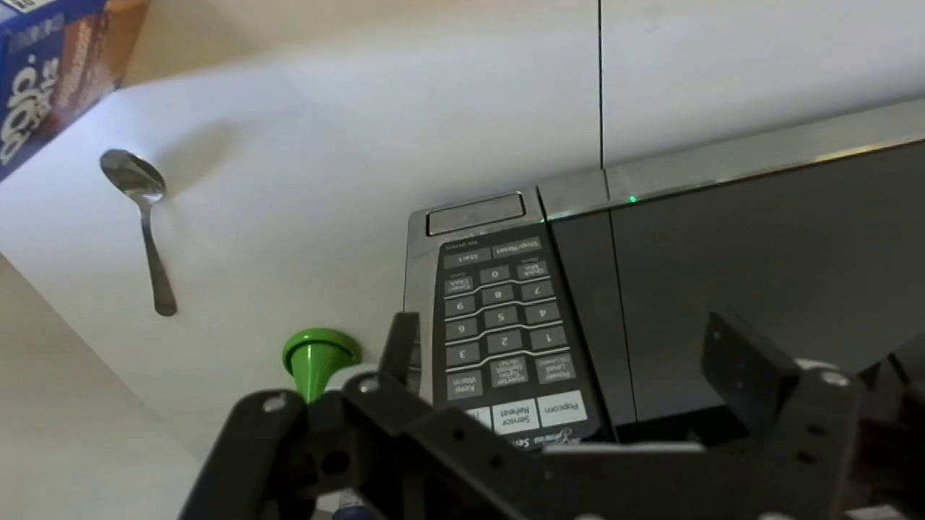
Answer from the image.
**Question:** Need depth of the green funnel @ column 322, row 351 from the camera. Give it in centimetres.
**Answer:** Its depth is about 46.5 cm.

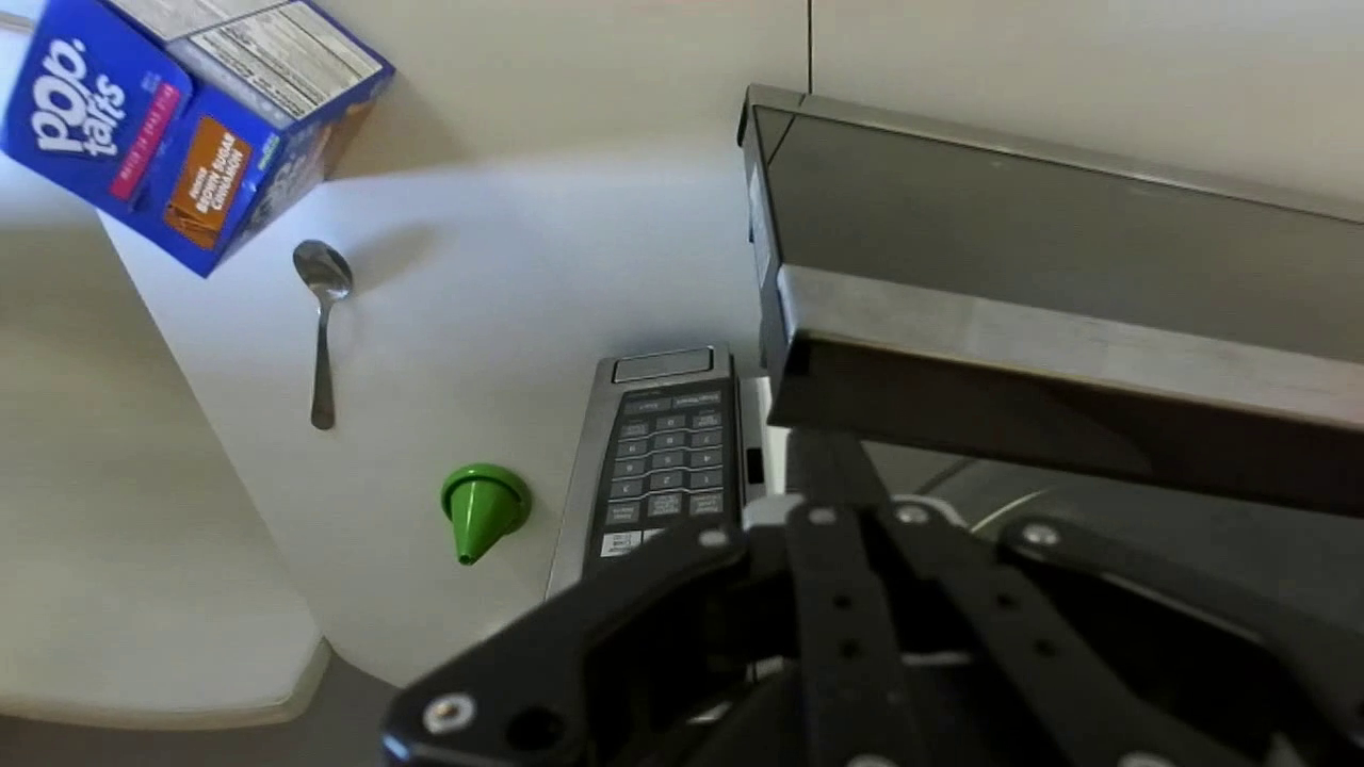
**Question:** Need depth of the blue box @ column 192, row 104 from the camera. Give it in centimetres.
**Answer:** Its depth is about 32.6 cm.

